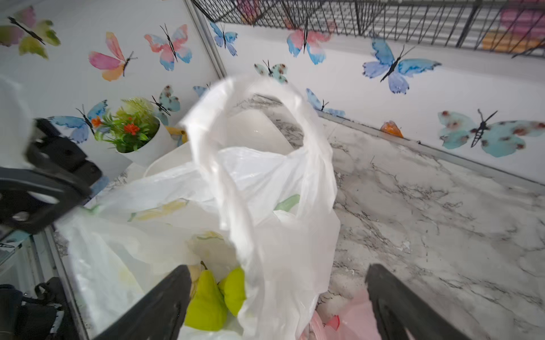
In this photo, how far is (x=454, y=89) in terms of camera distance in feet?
1.182

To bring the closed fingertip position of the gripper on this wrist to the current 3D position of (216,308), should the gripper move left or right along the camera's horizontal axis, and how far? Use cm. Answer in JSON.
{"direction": "left", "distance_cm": 9.2}

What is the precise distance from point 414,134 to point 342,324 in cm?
42.5

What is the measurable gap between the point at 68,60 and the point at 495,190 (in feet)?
3.302

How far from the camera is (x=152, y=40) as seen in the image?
59.6 cm

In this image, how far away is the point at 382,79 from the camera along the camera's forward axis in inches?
16.97

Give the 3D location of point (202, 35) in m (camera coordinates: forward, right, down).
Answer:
(0.685, -0.256, -0.449)

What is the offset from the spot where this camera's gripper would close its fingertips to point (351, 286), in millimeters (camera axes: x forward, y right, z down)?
(239, 136, 143)

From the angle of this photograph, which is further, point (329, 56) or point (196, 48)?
point (196, 48)

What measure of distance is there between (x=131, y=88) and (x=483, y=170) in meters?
0.946

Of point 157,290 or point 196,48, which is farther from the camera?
point 196,48

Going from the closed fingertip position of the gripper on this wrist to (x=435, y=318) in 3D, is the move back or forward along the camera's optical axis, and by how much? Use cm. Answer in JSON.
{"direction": "back", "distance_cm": 3.3}

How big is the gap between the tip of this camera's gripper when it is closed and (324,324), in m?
0.304

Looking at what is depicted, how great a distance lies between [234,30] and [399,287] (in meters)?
0.726

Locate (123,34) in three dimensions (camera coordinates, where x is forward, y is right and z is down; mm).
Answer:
(542, -430, -358)

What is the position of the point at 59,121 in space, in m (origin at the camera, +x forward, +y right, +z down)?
(0.513, -0.579, -0.119)

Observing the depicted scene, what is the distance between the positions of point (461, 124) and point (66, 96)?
0.949m

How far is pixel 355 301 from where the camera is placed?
0.322 m

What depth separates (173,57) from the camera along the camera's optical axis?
0.660m

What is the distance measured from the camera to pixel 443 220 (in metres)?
0.360

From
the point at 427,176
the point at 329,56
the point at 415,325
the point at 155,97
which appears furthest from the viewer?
the point at 155,97

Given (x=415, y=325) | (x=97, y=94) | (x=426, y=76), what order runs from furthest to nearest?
(x=97, y=94)
(x=426, y=76)
(x=415, y=325)

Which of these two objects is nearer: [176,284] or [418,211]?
[176,284]

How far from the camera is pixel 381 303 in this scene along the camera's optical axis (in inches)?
3.30

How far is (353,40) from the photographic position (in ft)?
1.364

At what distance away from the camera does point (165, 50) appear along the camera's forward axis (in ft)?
2.076

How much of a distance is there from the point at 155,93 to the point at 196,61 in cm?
19.0
